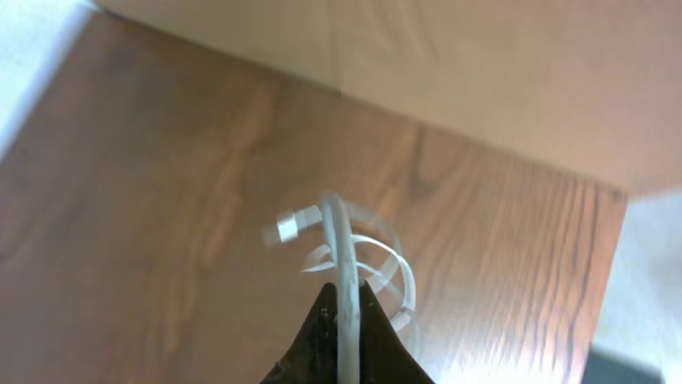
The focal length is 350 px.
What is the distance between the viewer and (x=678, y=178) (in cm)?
35.9

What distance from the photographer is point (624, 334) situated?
1056 mm

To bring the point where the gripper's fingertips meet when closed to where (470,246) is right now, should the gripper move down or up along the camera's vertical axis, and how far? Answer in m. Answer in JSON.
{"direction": "down", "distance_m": 0.035}

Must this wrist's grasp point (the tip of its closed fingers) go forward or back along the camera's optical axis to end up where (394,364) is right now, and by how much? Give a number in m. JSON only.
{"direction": "back", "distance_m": 0.039}

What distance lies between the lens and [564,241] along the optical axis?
0.417 metres

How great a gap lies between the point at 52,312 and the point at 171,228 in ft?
0.596

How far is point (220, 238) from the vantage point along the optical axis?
445 mm

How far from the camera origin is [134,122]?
1.602ft

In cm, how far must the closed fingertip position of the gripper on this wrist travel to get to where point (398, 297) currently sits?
34.2

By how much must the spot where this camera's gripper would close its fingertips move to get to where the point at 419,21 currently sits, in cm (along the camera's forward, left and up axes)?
(19.0, -6.8, 17.4)

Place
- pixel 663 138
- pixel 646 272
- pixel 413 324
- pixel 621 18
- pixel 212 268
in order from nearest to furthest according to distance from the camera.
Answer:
1. pixel 621 18
2. pixel 663 138
3. pixel 413 324
4. pixel 212 268
5. pixel 646 272

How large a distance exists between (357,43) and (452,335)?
34.2 centimetres

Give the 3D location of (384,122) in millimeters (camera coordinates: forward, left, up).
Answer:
(462, -62, 91)

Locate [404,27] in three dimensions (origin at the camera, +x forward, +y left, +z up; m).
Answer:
(0.297, -0.058, 0.140)

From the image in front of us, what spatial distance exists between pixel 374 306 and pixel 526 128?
1.213ft

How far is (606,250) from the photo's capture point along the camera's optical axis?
0.412 m

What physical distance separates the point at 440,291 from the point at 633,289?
3.539 ft

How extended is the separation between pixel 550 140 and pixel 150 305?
515mm

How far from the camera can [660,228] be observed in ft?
3.687

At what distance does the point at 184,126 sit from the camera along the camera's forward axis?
0.481 m

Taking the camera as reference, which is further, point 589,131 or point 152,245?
point 152,245

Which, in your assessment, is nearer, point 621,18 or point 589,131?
point 621,18

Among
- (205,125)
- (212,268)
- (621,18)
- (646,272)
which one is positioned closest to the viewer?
(621,18)

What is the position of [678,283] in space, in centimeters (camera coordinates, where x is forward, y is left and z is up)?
(108.7, -107.7, -29.4)

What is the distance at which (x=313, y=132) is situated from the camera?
1.530 ft

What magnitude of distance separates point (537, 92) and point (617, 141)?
0.106 m
